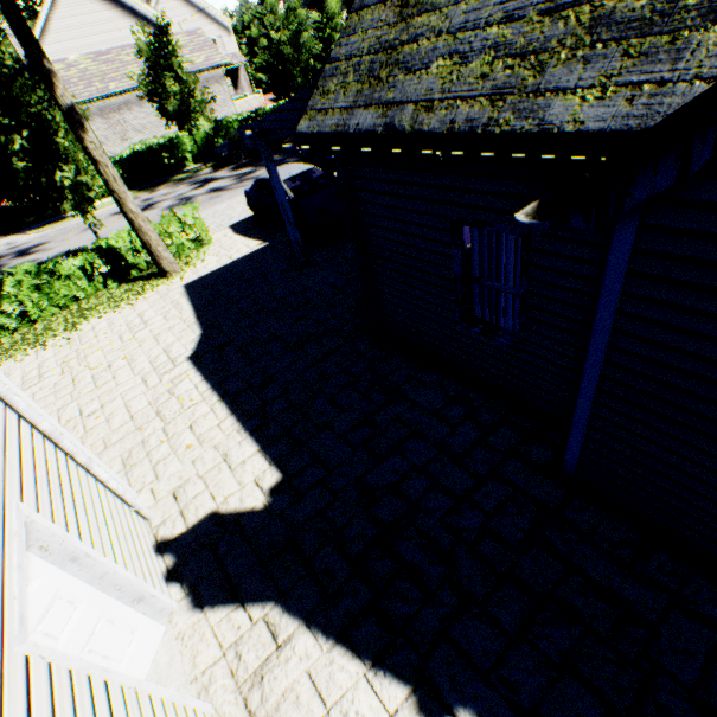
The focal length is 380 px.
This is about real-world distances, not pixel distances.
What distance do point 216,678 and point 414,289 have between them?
5.16 metres

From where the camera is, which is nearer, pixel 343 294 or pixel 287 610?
pixel 287 610

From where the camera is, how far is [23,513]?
112 inches

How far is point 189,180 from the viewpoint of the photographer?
23810 mm

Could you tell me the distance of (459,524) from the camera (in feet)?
13.9

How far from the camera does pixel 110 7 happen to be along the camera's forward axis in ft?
96.7

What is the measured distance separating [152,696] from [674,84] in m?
5.54

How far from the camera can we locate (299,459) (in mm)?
5447

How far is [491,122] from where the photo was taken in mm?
3268

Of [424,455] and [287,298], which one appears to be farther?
[287,298]

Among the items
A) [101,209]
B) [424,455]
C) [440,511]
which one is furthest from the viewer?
[101,209]

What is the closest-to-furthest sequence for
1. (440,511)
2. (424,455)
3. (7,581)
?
(7,581) < (440,511) < (424,455)

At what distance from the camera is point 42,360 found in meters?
9.61

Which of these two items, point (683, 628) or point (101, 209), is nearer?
point (683, 628)

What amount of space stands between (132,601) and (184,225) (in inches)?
470

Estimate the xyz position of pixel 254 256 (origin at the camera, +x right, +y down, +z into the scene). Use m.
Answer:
(-3.20, -3.13, 11.83)

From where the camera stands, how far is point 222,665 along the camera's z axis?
146 inches

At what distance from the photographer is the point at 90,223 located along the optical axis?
1402 centimetres

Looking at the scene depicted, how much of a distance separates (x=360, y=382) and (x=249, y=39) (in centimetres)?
6262

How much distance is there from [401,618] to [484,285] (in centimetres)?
373

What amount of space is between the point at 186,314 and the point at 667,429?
981cm

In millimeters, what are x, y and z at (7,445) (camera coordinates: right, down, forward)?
(-3029, 752, 3330)

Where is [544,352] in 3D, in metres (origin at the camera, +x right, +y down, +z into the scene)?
(2.19, -0.07, 4.41)
